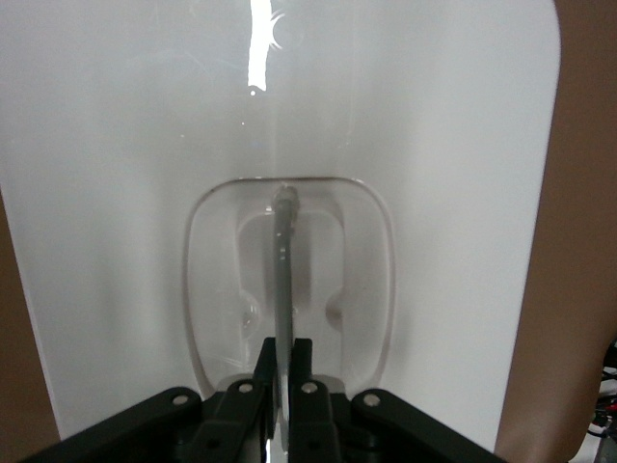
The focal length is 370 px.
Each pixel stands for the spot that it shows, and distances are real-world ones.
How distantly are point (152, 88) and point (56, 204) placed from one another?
79mm

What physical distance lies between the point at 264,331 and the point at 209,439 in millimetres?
118

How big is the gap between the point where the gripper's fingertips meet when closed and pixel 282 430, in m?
0.021

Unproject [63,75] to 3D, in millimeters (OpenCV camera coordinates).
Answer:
(-114, -73, 169)

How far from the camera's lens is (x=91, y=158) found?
18.6cm

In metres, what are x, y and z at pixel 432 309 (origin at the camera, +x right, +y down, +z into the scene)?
(0.070, 0.043, 0.217)

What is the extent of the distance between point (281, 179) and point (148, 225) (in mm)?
75

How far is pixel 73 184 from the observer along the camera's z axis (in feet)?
0.618

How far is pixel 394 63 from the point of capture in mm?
177

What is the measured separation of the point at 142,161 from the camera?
0.188m

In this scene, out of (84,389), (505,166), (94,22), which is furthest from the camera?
(84,389)

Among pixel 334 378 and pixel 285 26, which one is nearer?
pixel 285 26

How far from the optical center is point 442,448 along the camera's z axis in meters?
0.090

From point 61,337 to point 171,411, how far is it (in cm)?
15.2

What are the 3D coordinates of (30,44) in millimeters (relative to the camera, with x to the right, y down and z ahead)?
(-122, -83, 161)

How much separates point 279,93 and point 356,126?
0.135ft

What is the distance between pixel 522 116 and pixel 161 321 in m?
0.220

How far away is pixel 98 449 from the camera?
0.090 metres

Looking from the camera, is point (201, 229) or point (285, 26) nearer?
point (285, 26)

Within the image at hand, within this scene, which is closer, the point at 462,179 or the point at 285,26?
the point at 285,26

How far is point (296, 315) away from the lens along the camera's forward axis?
20.6cm

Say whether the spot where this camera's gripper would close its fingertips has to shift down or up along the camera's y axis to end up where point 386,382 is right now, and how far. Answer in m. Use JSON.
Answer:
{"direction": "down", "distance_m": 0.026}

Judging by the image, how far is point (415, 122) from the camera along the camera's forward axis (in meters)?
0.188

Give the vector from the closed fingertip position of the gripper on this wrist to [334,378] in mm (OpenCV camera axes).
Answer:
(22, 14, 35)

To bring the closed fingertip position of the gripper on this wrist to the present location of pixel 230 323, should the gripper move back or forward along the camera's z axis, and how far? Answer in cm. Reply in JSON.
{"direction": "forward", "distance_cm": 4.2}

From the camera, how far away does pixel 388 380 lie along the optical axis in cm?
22.4

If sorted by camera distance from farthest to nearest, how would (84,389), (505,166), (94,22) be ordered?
(84,389) → (505,166) → (94,22)
